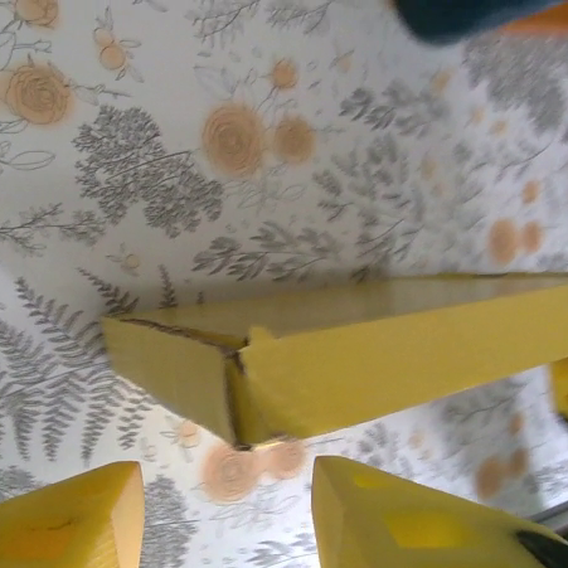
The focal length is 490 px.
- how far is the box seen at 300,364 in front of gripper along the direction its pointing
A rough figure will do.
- About 5 centimeters
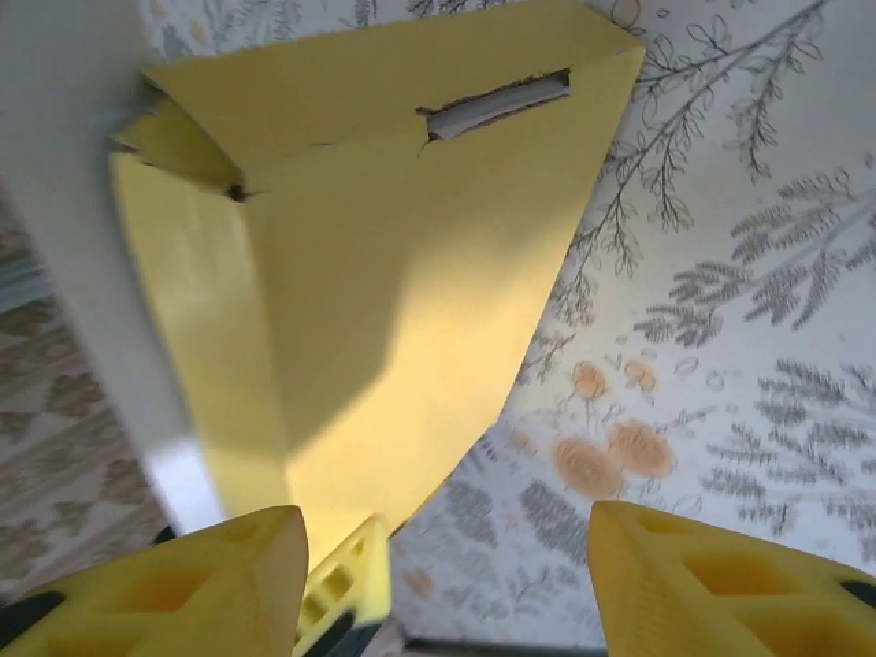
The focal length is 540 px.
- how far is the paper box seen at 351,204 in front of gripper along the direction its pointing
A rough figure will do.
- About 3 centimeters
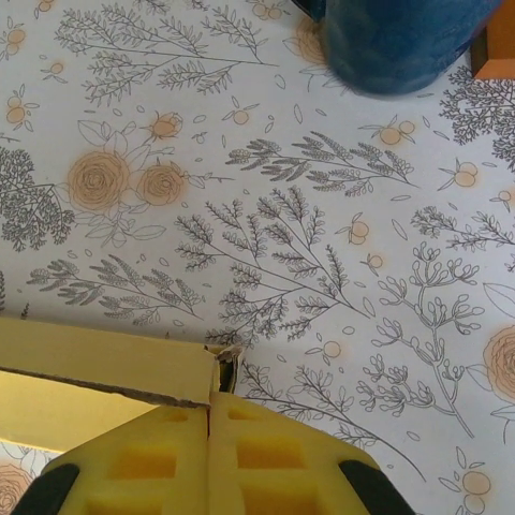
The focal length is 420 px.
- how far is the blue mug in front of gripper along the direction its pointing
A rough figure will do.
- About 16 centimeters
